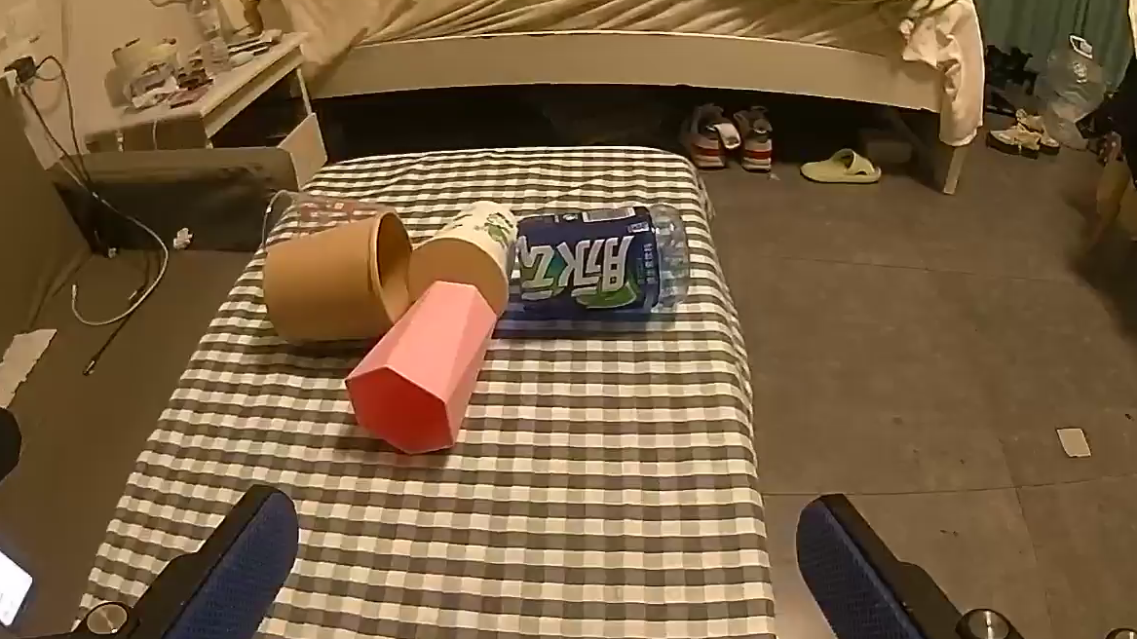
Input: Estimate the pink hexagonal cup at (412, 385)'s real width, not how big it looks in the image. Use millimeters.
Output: Approximately 59 millimeters.
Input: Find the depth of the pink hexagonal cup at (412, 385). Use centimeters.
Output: Approximately 30.5 centimeters.
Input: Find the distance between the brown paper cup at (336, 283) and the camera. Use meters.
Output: Approximately 0.360 meters.
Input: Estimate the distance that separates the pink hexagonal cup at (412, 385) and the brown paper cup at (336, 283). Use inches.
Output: Approximately 4.0 inches.
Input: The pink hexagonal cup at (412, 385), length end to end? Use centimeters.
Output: Approximately 10.7 centimeters.
